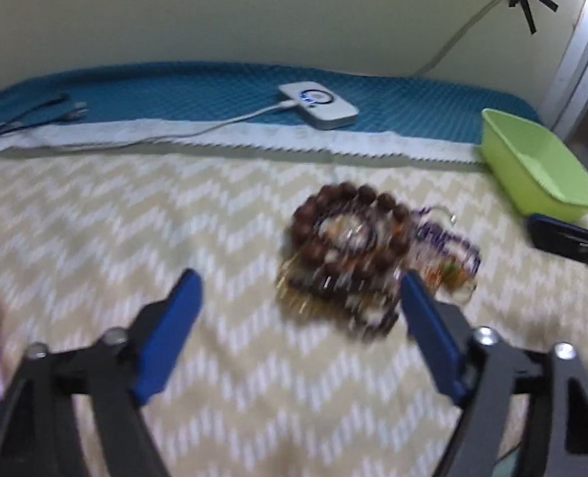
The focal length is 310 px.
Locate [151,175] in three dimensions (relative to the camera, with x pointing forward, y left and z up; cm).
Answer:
(23.5, 12.1, 5.1)

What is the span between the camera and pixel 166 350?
0.081 m

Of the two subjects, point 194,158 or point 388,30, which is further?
point 388,30

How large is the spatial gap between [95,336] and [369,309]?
174 mm

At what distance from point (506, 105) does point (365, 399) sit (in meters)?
0.578

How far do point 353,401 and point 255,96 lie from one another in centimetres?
32.4

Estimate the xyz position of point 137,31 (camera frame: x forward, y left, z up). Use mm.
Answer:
(271, 193, 242)

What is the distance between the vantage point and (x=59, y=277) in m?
0.168

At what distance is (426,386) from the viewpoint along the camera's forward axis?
0.165m

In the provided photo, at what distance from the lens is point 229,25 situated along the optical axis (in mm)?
298

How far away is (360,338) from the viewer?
181 mm

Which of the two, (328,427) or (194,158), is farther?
(194,158)

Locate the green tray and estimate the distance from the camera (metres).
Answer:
(538, 168), 0.333 metres

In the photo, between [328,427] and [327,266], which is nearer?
[328,427]

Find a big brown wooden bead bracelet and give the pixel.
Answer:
(343, 204)

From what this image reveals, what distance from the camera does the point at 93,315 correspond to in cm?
16.0

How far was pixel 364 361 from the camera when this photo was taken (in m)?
0.173

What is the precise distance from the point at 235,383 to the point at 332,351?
0.060 m

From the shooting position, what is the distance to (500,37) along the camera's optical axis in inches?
13.82
